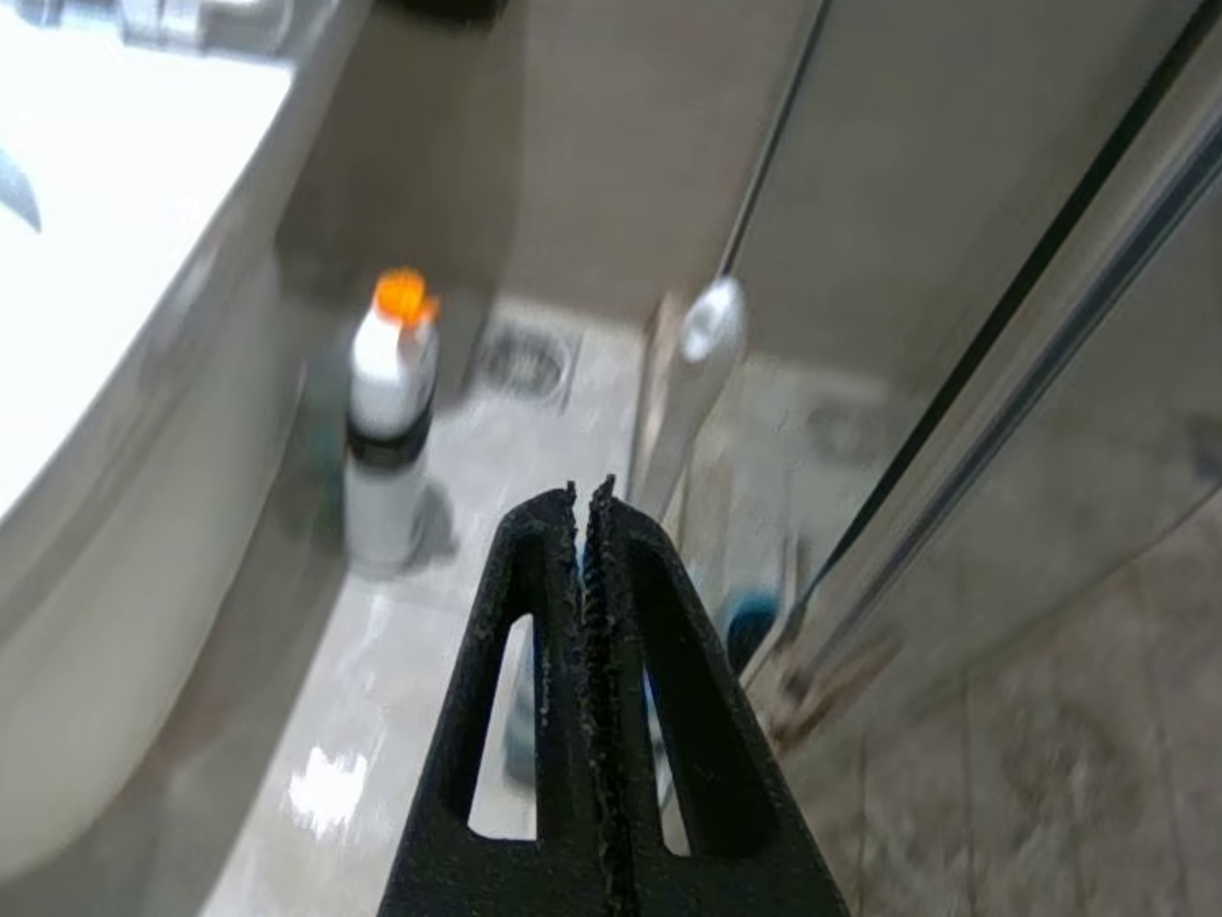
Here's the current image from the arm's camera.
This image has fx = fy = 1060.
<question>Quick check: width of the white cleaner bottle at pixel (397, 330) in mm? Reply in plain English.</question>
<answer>The physical width of the white cleaner bottle at pixel (397, 330) comes out to 57 mm.</answer>
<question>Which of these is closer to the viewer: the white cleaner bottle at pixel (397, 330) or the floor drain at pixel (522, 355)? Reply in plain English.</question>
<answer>Weighing the white cleaner bottle at pixel (397, 330) against the floor drain at pixel (522, 355) for camera distance, the nearer is the white cleaner bottle.</answer>
